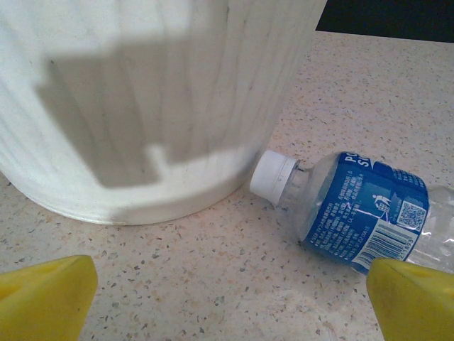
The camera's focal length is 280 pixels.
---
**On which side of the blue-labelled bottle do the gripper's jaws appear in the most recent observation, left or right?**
left

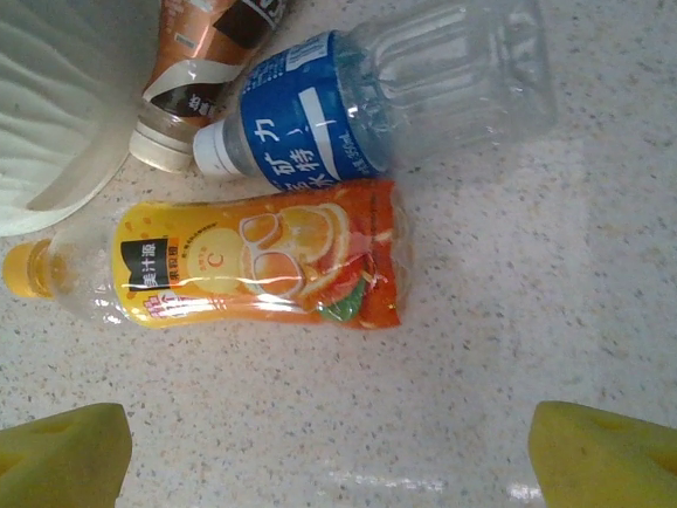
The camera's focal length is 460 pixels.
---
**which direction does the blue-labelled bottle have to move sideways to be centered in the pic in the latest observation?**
left

